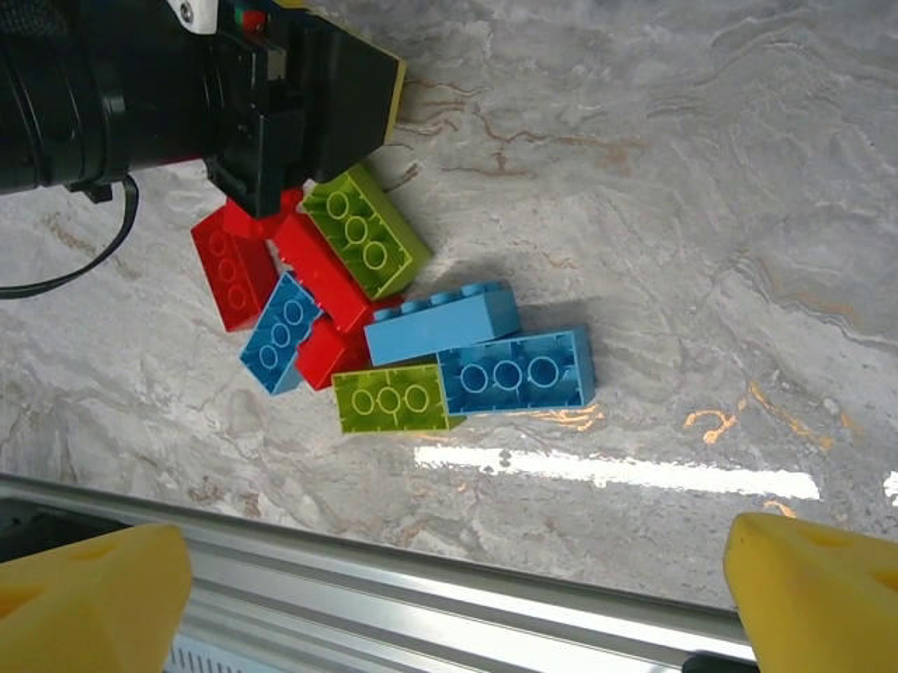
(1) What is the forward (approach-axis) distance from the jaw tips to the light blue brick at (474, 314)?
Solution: Around 13.9 centimeters to go.
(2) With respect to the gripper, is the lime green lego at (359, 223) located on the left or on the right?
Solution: It's left for the lime green lego at (359, 223).
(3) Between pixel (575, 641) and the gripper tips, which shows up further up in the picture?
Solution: In the picture, the gripper tips appear further up.
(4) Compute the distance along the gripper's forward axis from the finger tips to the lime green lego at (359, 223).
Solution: 19.2 centimeters ahead.
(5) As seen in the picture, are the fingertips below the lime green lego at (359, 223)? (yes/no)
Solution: Yes.
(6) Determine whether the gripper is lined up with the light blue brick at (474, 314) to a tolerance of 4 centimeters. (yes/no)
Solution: yes
